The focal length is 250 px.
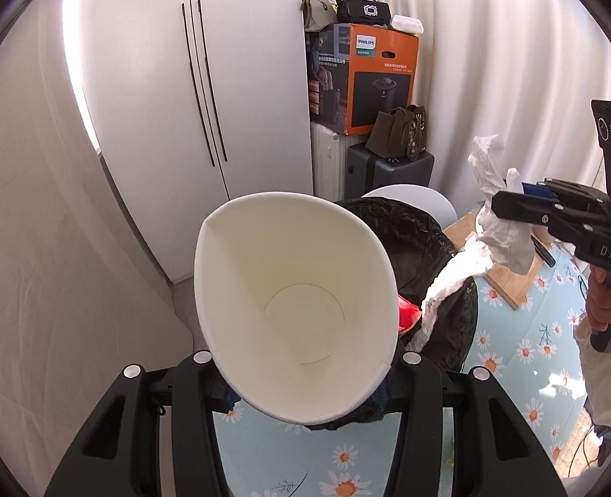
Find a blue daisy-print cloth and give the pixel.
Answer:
(518, 349)

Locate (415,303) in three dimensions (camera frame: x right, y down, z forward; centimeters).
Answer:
(15.3, 7.7, 31.2)

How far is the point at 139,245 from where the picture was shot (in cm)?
99.3

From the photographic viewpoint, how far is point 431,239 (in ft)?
0.905

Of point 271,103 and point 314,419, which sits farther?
point 271,103

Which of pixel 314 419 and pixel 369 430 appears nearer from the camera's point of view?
pixel 314 419

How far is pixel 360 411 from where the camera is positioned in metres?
0.137

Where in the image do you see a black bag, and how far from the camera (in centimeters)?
[419, 237], 29.3 centimeters

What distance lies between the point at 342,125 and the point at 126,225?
106.8cm

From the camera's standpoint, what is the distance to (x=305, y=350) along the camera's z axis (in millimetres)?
107

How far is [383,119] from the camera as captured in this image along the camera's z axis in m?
0.889

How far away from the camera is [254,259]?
0.097 metres

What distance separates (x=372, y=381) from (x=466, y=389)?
36 millimetres

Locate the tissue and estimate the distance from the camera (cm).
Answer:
[506,237], 12.3 cm

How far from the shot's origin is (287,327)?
0.359 feet

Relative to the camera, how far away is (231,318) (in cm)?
8.4

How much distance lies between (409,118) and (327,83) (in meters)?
0.401

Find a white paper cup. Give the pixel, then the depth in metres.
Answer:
[295,309], 0.110 metres

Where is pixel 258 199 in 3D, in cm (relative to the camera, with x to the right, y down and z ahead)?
(-1.7, -1.8, 8.7)

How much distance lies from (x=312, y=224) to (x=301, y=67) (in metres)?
1.192

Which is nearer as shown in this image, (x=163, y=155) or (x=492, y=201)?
(x=492, y=201)
